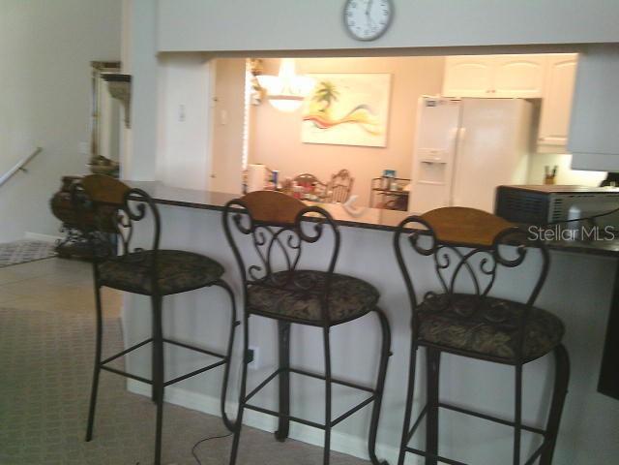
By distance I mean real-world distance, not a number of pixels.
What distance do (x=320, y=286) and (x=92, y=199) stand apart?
3.10 ft

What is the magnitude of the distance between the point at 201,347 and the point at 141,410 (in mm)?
416

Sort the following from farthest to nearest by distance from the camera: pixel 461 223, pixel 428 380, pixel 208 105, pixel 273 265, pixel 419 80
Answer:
pixel 419 80, pixel 208 105, pixel 273 265, pixel 428 380, pixel 461 223

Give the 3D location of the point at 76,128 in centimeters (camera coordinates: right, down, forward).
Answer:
(-245, -109, 570)

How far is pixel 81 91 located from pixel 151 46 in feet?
10.7

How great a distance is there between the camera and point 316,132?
595 cm

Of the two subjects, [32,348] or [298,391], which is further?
[32,348]

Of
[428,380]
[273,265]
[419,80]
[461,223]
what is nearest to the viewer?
[461,223]

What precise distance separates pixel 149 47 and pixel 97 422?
1.87 meters

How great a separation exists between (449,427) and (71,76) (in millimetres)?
5261

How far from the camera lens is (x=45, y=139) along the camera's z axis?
19.3ft

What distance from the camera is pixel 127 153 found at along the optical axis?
344 cm

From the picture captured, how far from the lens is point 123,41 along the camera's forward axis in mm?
3791

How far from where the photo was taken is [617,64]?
2.10 m

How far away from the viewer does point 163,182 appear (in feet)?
9.82

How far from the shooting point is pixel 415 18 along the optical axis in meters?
2.31

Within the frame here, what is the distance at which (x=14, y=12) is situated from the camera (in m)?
5.89

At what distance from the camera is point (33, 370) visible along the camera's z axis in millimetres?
2947

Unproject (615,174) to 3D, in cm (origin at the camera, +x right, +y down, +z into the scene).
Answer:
(197, -37, 349)

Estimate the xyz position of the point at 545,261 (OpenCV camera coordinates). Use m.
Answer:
(0.65, 0.08, 1.49)

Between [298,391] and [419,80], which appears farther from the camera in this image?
[419,80]

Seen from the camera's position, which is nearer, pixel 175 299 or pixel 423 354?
pixel 423 354

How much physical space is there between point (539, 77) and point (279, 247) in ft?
9.60
